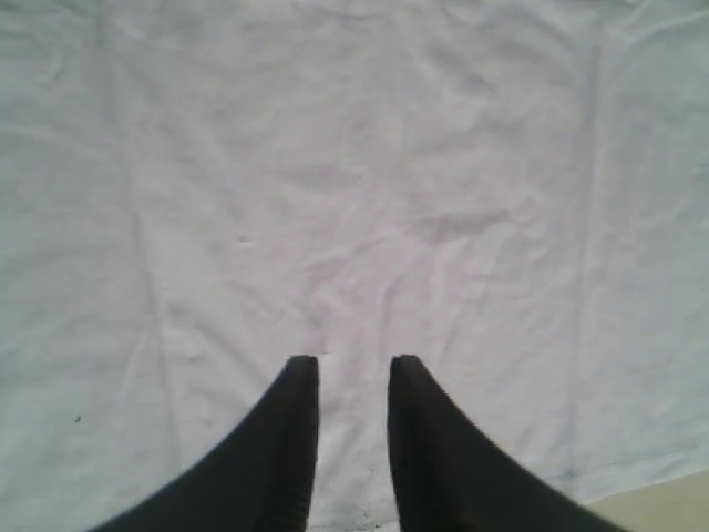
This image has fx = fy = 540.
which nearer the surface at column 374, row 416 or the surface at column 698, row 473: The surface at column 374, row 416.
the surface at column 58, row 294 z-depth: 25.7 centimeters.
camera range to the surface at column 583, row 239: 31.1 centimeters.
the surface at column 701, row 119 distance from viewpoint: 31.7 centimeters.
real distance the surface at column 668, row 241 to the surface at column 583, row 239: 5.6 centimeters.
estimated depth of the surface at column 671, row 174: 31.7 centimeters.
